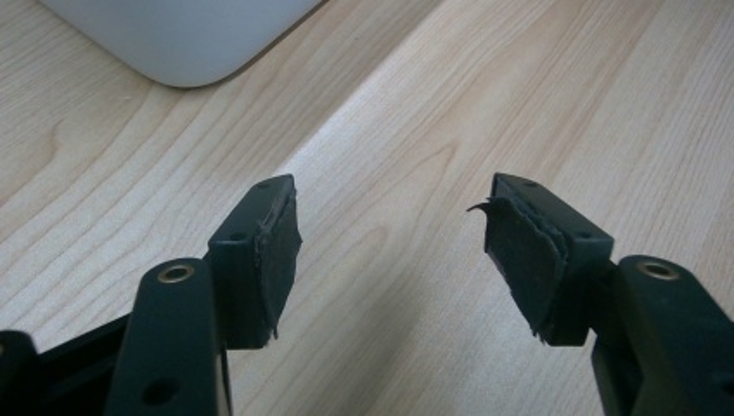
**What's the distance from my viewpoint to pixel 622,371 (millimetres)? Roughly is fine.**
65

**Need to know the nearer one: pixel 695,23 or pixel 392,205.**
pixel 392,205

**I'm checking: pixel 532,269 further than 40 millimetres from the camera?**
yes

**Who is nearer to the camera, pixel 251,345 or pixel 416,91?**
pixel 251,345

**Are the camera and pixel 438,125 separated by more than 200 millimetres?**
no

